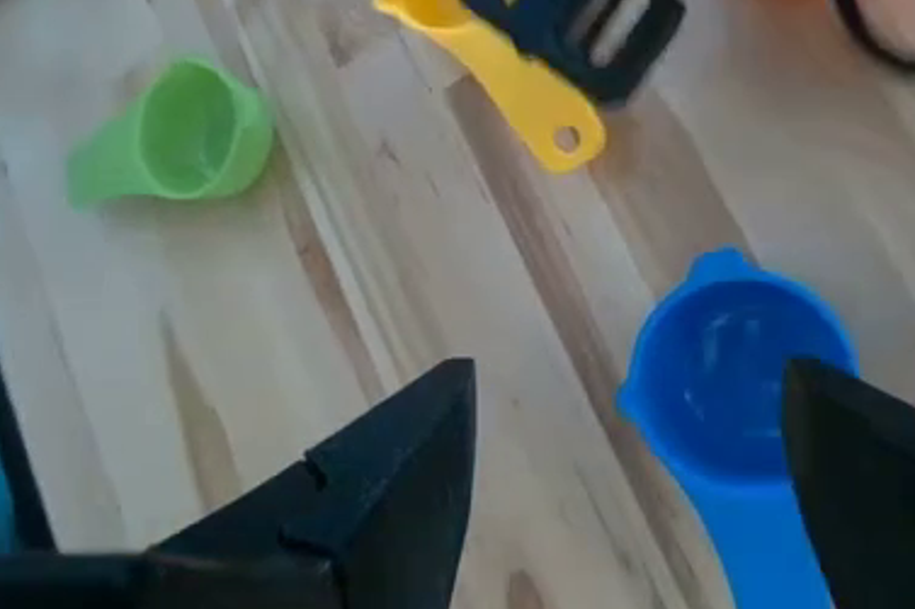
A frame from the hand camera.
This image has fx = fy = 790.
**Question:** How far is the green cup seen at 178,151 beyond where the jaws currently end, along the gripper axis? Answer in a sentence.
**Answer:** For the fingertips to be even with the green cup seen at 178,151, the arm must advance 28.9cm.

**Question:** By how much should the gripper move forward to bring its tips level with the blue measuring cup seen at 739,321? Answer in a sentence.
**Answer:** Along the gripper's pointing direction, the blue measuring cup seen at 739,321 lies ahead of the fingertips by 18.0cm.

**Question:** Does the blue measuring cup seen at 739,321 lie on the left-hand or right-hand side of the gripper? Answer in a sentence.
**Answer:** In the photo, the blue measuring cup seen at 739,321 is found to the right of the gripper.

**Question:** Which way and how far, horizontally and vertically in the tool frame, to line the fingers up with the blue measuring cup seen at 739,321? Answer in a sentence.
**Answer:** It's 5.6cm to the right and 7.5cm down in the gripper's frame.

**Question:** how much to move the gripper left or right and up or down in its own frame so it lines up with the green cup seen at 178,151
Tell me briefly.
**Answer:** You'd move 20.4cm to the left and 3.3cm down.

